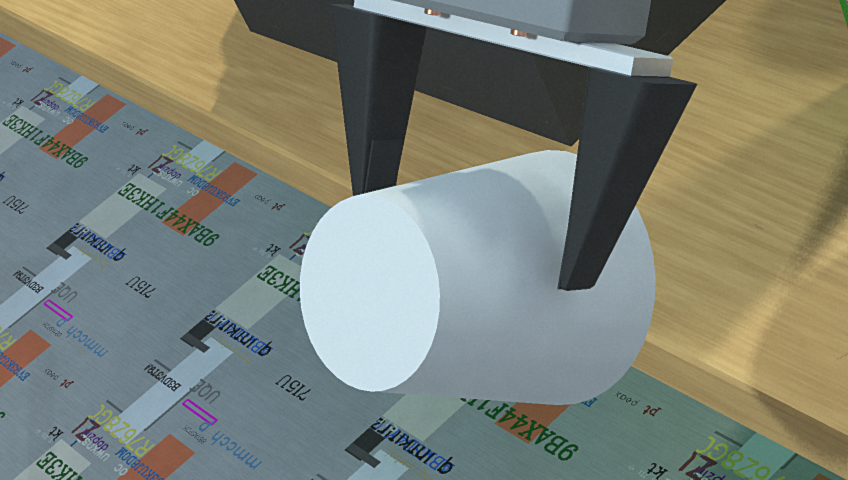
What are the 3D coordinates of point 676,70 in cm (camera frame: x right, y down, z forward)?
(11.9, -8.0, 96.8)

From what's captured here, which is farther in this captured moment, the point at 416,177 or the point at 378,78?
the point at 416,177

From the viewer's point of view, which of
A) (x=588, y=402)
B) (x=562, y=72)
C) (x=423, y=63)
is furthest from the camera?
(x=588, y=402)

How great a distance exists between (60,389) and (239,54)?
117.0 centimetres

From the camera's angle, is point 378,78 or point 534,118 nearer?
point 378,78

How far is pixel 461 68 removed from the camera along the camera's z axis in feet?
3.222

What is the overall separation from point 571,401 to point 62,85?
2.164 meters

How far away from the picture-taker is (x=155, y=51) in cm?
116.5

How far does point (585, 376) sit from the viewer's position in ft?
2.035

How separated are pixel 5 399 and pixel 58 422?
9.8 centimetres

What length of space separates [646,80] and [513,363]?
0.094 m

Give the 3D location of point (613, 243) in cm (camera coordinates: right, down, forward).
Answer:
(5.4, 0.1, 58.6)

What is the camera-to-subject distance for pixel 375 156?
2.081 ft

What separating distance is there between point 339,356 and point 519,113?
391mm

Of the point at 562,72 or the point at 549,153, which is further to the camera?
the point at 562,72

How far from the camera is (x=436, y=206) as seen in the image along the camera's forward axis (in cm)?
58.3

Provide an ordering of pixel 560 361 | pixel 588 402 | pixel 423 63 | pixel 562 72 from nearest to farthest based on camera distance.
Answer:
pixel 560 361
pixel 562 72
pixel 423 63
pixel 588 402

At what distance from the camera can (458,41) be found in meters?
0.965

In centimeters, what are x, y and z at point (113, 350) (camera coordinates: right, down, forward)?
(-33.9, 12.0, 224.6)

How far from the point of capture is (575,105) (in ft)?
3.112

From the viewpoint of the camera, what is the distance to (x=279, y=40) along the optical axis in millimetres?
1121

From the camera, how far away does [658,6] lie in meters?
0.965

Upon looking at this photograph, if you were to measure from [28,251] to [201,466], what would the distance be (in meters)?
0.523
